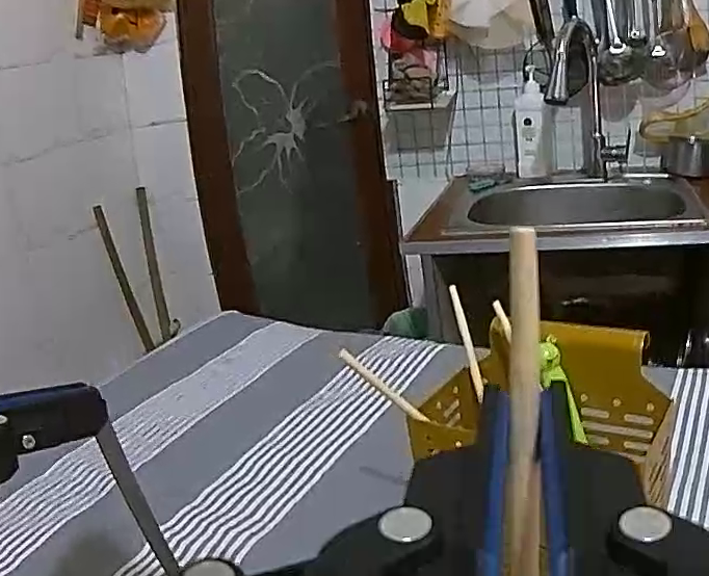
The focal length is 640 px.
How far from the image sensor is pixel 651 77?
139.1 cm

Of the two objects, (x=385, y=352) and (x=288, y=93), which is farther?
(x=288, y=93)

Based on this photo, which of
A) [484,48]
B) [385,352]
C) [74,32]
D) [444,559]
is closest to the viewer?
[444,559]

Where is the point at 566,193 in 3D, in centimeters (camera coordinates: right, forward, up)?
(47.4, 137.6, 21.2)

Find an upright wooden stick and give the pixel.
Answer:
(524, 529)

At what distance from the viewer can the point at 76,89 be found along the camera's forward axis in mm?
1737

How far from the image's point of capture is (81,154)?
1780mm

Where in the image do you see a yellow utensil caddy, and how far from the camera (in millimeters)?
[623,425], 381 millimeters

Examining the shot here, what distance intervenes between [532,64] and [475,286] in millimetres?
638

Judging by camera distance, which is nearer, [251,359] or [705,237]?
[251,359]

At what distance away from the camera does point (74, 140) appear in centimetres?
174.7

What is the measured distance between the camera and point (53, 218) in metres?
1.69

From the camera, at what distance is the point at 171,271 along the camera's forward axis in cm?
213.4

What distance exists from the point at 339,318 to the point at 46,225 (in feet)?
3.08

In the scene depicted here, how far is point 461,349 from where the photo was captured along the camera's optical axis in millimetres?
722

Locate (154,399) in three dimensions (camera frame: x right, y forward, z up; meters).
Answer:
(-0.236, 0.713, -0.129)

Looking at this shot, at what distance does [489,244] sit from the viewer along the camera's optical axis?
112.6cm

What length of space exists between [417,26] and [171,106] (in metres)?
0.90

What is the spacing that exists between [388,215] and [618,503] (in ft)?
5.75
